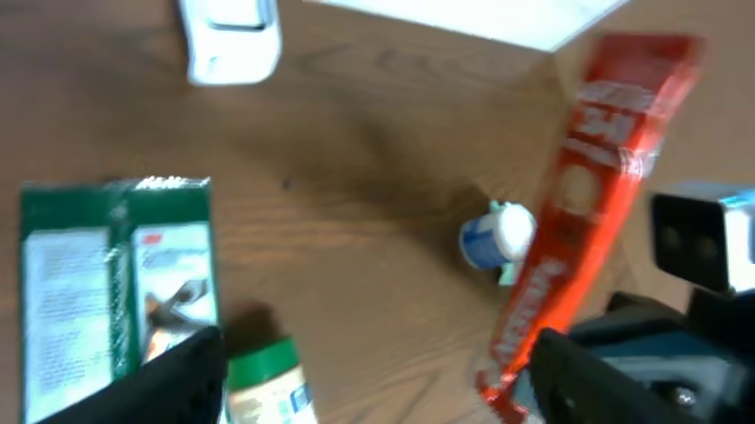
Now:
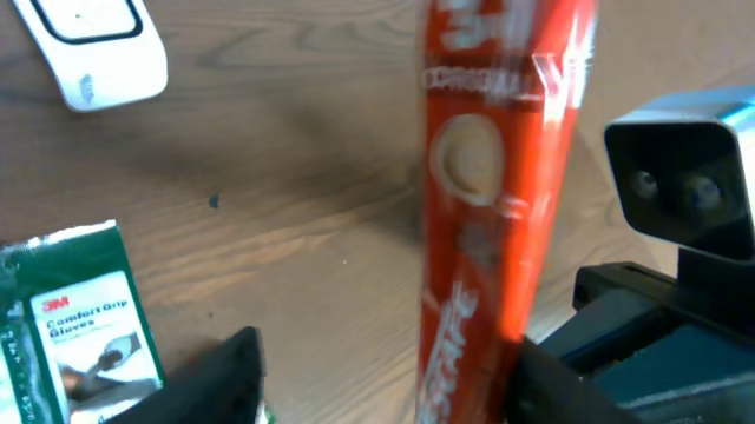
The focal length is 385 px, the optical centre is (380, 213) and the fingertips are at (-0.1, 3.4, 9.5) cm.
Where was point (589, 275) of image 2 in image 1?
[618, 296]
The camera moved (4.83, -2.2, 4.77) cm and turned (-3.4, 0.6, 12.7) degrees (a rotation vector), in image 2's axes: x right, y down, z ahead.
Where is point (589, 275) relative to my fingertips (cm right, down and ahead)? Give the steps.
Match in image 1: (618, 296)
Lens distortion: small
Corrected for the turn = (618, 296) rotated by (3.4, -0.6, -12.7) degrees = (621, 219)
Shift in y = 219 - 275 = -56 px
Pixels from centre = 219 - 213 = 6 px
Depth = (focal length * move down - pixels from centre * move ahead) / shift = (385 * (-2.2) - 6 * 4.77) / (-56) = (-847 - 28.62) / (-56) = -875.62 / (-56) = 15.6 cm
Right of the camera = (x - centre x) * depth / focal length = (589 - 380) * 15.6 / 385 = 8.5 cm
Down from the camera = (y - centre y) * depth / focal length = (275 - 213) * 15.6 / 385 = 2.5 cm
From the fingertips = (right, down, depth) - fingertips = (8.5, 2.5, 15.6) - (-0.1, 3.4, 9.5) = (8.6, -0.9, 6.1) cm
Between the fingers? no
